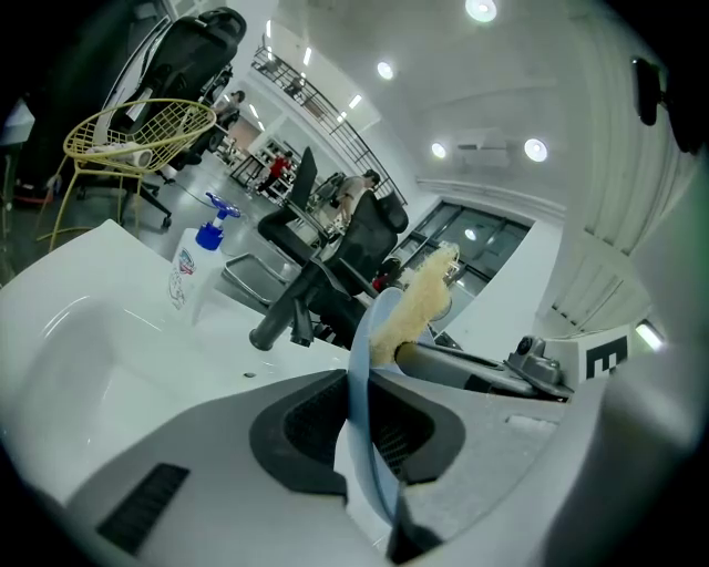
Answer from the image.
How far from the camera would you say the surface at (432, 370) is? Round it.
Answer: The surface at (432, 370) sits about 11 cm away.
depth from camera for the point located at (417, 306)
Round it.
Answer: Around 13 cm.
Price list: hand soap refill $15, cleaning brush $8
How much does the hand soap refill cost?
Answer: $15
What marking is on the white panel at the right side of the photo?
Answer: A black block letter, like an E
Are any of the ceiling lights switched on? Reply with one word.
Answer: Yes
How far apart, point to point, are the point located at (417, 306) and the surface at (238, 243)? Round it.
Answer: The distance is about 173 cm.
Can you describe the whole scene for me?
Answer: A gripper is holding a pale blue item with something fuzzy and yellowish by it, next to a glossy white basin with a pump bottle on it. Behind it is a large room with black office chairs, a yellow wire chair-like item and a few people. Round lights shine from the ceiling, and there is a railing along an upper level.
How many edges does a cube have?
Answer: A cube has 12 edges.
